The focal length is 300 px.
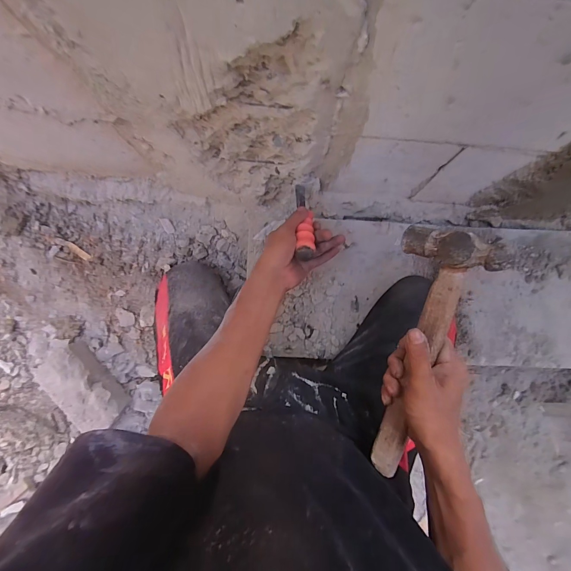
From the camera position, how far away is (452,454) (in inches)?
11.98

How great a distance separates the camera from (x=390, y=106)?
380mm

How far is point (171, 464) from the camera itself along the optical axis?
28.2 centimetres

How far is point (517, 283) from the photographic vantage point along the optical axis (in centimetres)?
67.1

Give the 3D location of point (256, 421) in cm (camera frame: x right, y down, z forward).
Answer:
(-4.1, 19.7, 44.0)

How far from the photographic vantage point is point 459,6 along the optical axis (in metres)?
0.262

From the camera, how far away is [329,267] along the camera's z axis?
2.130ft

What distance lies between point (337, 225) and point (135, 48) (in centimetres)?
44.9

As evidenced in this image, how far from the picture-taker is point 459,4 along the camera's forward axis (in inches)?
10.23

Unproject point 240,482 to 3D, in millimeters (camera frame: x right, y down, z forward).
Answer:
(-41, 183, 282)

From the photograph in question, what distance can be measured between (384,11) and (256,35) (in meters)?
0.114

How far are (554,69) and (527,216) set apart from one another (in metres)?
0.414

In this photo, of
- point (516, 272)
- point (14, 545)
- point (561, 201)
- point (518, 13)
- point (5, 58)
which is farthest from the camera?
point (516, 272)

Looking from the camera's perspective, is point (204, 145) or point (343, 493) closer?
point (343, 493)

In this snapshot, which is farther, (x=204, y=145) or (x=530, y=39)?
(x=204, y=145)

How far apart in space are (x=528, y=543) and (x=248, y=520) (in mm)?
923

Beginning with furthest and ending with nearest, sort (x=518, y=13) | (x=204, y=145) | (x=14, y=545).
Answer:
(x=204, y=145) > (x=518, y=13) > (x=14, y=545)

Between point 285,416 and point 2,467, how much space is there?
71.5cm

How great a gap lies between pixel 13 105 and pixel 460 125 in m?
0.602

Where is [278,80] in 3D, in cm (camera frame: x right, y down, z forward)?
(-0.8, -23.0, 34.2)

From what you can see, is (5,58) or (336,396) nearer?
(5,58)

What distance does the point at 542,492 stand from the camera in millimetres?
762

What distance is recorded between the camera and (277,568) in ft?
0.622
